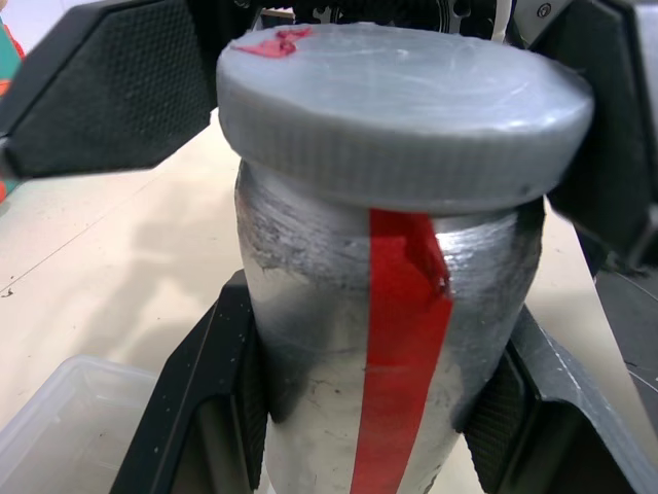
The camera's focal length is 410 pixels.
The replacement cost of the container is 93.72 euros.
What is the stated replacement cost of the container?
The stated replacement cost is 93.72 euros.
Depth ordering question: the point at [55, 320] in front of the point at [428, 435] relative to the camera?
nope
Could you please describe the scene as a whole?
A silver container with a pale screw-type lid and a red vertical strip stands in the centre, surrounded by black gripper fingers. Behind it is a pale, cream-coloured surface, and part of a translucent plastic container is visible at the lower left.
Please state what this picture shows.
The picture shows a close view of a silver cylindrical container with a pale grey lid and a red strip, positioned between black gripper fingers.
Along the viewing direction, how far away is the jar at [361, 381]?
Depth: 5.9 cm.
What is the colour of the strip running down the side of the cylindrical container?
The strip is red.
